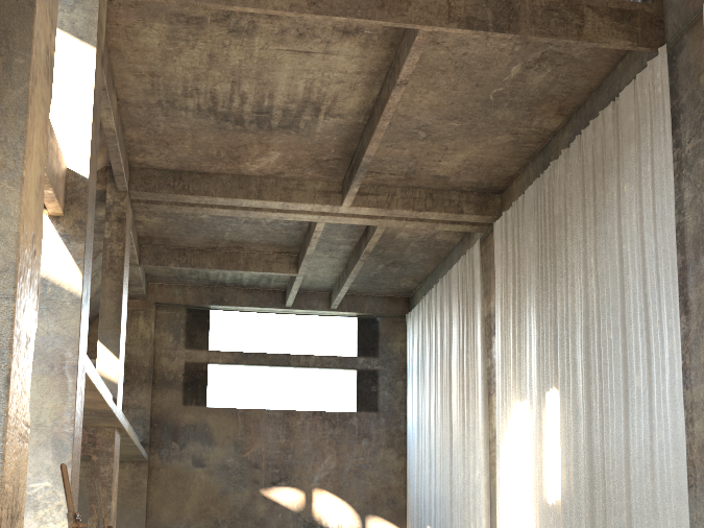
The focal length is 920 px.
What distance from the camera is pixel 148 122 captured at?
17702mm

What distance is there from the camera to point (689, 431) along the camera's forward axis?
12082 mm

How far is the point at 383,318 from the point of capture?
29618mm

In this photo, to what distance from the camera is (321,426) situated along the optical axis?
28.3m

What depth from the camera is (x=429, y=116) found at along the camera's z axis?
17335 mm

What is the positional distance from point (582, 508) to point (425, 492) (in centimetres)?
1078

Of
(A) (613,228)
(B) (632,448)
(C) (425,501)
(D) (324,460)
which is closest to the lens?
(B) (632,448)

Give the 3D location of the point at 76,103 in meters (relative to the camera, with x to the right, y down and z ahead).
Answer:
(-3.55, -2.04, 12.20)

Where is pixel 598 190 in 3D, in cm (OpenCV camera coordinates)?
(402, -117, 1534)

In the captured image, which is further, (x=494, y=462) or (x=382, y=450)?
(x=382, y=450)

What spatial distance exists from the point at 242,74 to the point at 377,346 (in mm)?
14805

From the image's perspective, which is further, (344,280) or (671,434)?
(344,280)

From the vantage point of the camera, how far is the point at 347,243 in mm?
24463

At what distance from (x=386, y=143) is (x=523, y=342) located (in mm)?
4771

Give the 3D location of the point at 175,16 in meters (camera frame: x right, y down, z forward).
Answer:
(-2.63, -3.64, 14.27)

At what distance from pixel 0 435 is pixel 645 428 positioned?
1048 cm

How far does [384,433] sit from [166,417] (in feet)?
22.3

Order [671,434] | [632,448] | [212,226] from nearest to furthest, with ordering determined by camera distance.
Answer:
[671,434] < [632,448] < [212,226]

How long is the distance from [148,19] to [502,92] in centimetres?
605

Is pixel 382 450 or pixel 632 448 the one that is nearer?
pixel 632 448

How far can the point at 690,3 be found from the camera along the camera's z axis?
13.3m

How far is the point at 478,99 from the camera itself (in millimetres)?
16694

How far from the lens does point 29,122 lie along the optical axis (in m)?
4.91
